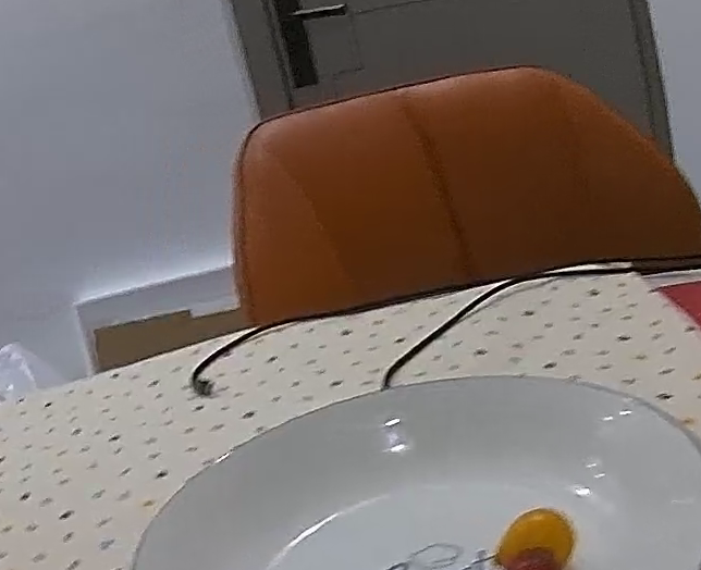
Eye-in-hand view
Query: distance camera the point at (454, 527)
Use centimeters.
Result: The depth is 30.9 centimeters.
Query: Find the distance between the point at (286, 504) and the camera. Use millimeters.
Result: Looks like 329 millimeters.
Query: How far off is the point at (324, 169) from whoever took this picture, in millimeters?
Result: Close to 731 millimeters.
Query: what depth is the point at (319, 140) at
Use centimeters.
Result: The point at (319, 140) sits about 74.7 centimeters away.
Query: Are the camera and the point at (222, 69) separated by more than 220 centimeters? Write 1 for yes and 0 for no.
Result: 0
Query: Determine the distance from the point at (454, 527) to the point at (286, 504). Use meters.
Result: ~0.071 meters
